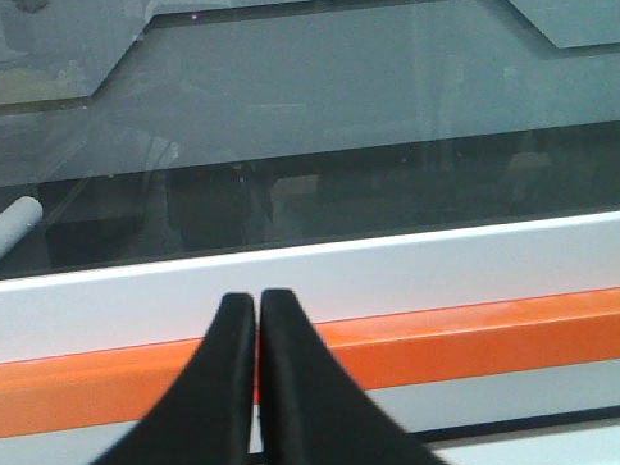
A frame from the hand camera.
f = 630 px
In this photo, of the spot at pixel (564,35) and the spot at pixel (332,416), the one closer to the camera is the spot at pixel (332,416).
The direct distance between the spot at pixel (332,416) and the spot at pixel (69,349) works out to 23.2 centimetres.
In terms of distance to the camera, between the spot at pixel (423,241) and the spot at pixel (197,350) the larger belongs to the spot at pixel (423,241).
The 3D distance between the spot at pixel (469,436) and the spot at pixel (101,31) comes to 77.9 centimetres.
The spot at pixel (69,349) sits 27.9 centimetres from the camera.
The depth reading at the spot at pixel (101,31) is 87.8 centimetres.
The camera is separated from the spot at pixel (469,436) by 32.2 centimetres.
